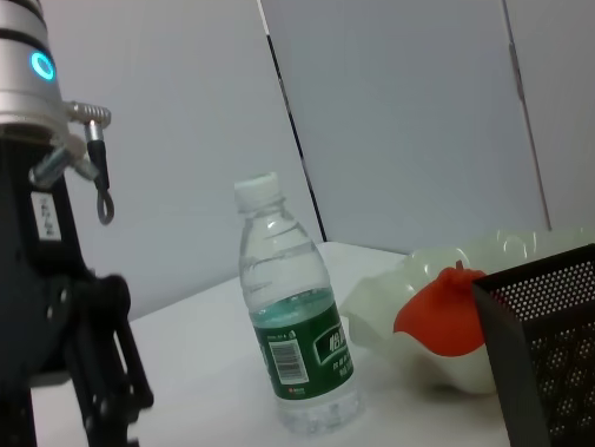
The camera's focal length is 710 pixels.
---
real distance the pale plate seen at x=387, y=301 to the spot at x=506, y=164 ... 16.9 cm.
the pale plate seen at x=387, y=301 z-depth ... 59.3 cm.
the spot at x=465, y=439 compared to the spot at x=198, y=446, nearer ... The spot at x=465, y=439.
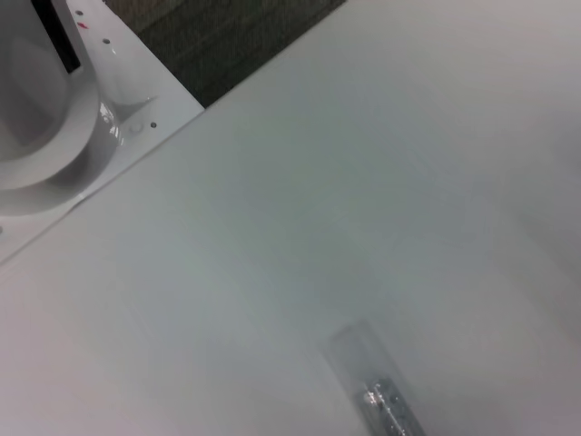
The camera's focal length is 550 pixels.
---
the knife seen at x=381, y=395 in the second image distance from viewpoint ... 19.3 cm.
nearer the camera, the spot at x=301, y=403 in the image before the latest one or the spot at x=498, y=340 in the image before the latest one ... The spot at x=498, y=340 in the image before the latest one.
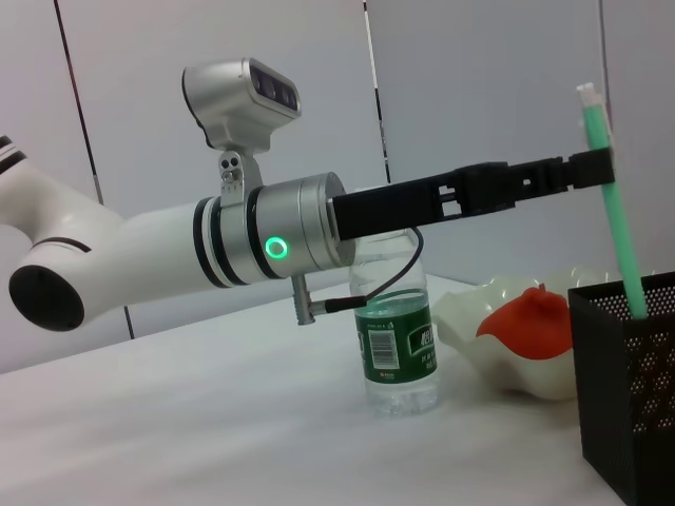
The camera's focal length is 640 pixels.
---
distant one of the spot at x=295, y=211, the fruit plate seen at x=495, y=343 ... The fruit plate seen at x=495, y=343.
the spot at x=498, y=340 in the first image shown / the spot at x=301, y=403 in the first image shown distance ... 17.5 cm.
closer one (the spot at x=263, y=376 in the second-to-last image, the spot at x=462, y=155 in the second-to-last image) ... The spot at x=263, y=376 in the second-to-last image.
